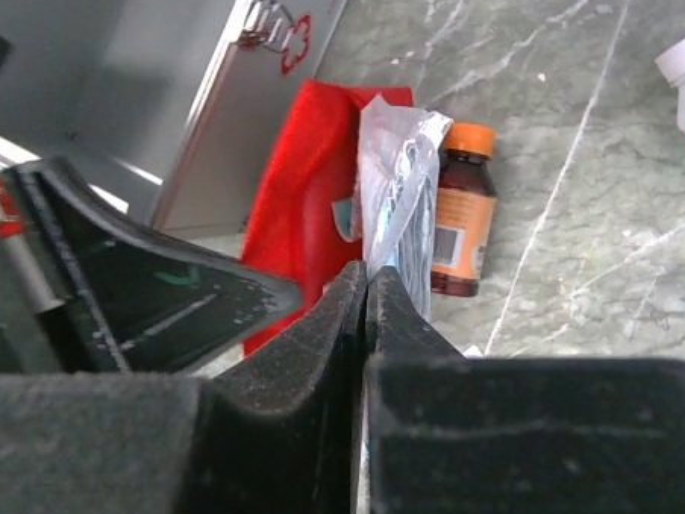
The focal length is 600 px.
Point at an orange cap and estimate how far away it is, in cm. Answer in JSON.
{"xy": [466, 137], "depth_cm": 34.5}
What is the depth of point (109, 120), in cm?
42.5
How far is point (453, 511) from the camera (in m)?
0.03
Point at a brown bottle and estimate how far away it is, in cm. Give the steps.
Position in the image: (466, 190)
Endpoints: (455, 294), (474, 125)
Apparent span = sqrt((474 - 455)**2 + (294 - 125)**2) = 170 px
Physical span ~ 9.7 cm
Depth = focal length * physical span / apparent span = 600 * 9.7 / 170 = 34.2 cm
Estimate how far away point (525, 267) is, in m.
0.37
